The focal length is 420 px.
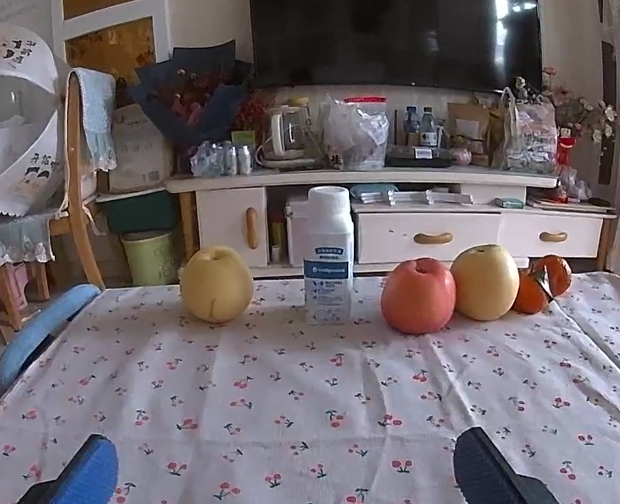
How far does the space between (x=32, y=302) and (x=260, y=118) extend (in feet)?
4.118

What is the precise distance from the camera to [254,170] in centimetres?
144.4

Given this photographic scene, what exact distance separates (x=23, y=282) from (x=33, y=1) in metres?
1.341

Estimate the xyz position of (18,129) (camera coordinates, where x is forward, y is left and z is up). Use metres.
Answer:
(1.130, 0.964, 0.458)

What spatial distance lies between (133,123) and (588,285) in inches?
61.91

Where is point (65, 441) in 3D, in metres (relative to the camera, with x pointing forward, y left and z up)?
(0.261, 0.190, -0.141)

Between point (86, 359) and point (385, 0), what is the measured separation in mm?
1646

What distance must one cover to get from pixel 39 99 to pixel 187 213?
27.03 inches

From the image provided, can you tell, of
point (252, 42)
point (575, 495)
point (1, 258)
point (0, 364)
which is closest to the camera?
point (575, 495)

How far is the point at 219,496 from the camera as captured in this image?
22.3cm

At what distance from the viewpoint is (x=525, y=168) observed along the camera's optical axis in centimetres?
146.6

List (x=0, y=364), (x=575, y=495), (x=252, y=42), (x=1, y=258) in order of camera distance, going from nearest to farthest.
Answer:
(x=575, y=495)
(x=0, y=364)
(x=1, y=258)
(x=252, y=42)

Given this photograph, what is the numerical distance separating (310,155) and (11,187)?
1.017 m

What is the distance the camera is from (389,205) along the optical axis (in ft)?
4.833

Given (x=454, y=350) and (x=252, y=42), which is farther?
(x=252, y=42)

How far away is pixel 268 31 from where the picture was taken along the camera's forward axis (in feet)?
4.849

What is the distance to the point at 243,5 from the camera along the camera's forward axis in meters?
1.473

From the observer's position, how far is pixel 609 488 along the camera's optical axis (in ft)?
0.652

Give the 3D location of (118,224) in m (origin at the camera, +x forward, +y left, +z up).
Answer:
(1.520, 0.740, 0.127)

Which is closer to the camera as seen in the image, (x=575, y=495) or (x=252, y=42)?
(x=575, y=495)

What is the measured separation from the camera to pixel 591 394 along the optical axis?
294mm

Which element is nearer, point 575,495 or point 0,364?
point 575,495

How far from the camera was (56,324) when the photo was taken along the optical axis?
43.4 cm
